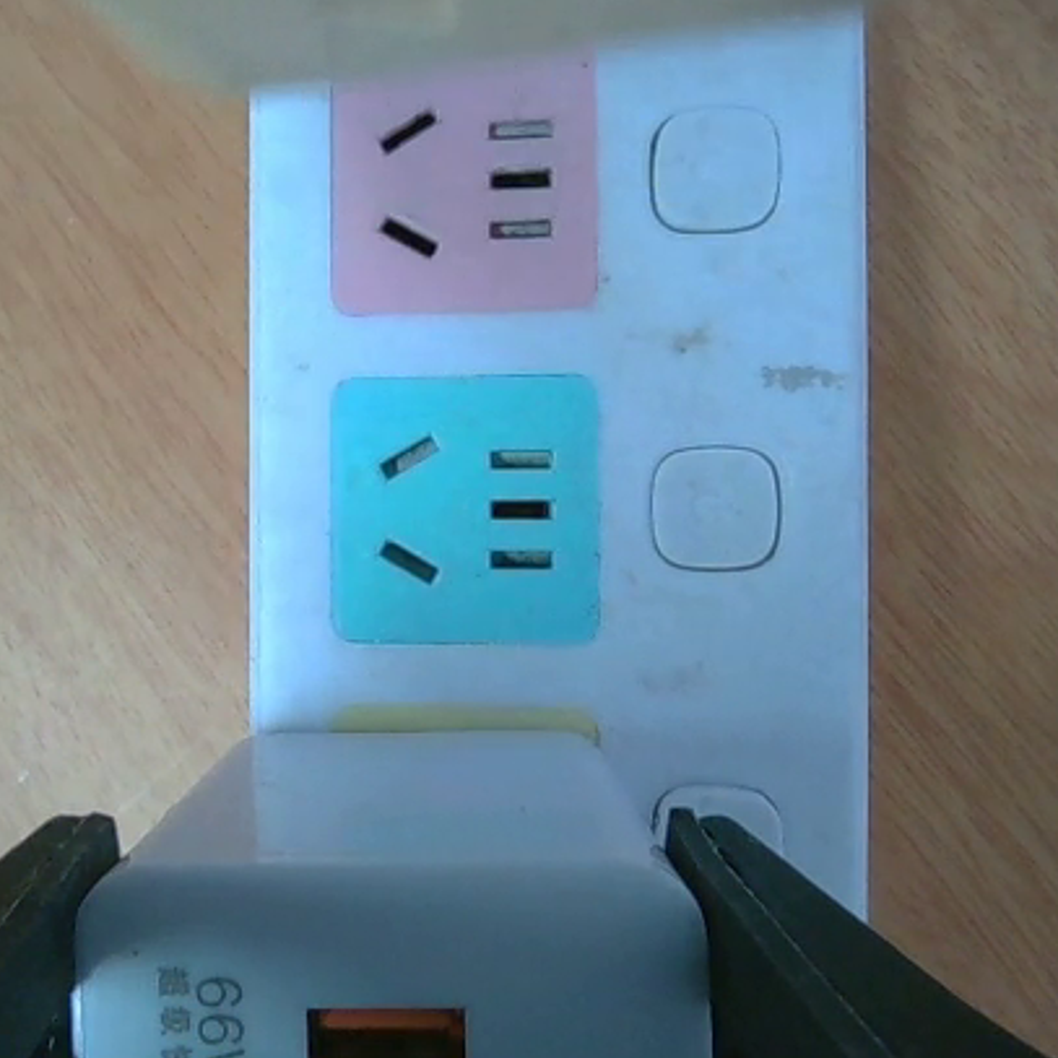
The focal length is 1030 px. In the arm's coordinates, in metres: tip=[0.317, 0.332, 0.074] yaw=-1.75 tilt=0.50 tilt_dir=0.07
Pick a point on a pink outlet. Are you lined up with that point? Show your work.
Pink outlet: at (461, 170)
Going straight down, the gripper lands at: (389, 869)
Offset right in the image ≈ 0.005 m
Offset up in the image ≈ 0.077 m
Image right, in the arm's axes = (cos(yaw), sin(yaw)) = (cos(-1.75), sin(-1.75)) = (-0.178, -0.984)
Image up, in the arm's axes = (-sin(yaw), cos(yaw)) = (0.984, -0.178)
Move = offset right * image right + offset up * image up = 0.005 * (-0.178, -0.984) + 0.077 * (0.984, -0.178) = (0.075, -0.019) m
Goal = tip + move = (0.317, 0.332) + (0.075, -0.019) = (0.392, 0.313) m
Distance to move = sqrt(0.075^2 + (-0.019)^2) = 0.077 m
Lined up (within 0.02 m)? 0.077 >= 0.02, so no
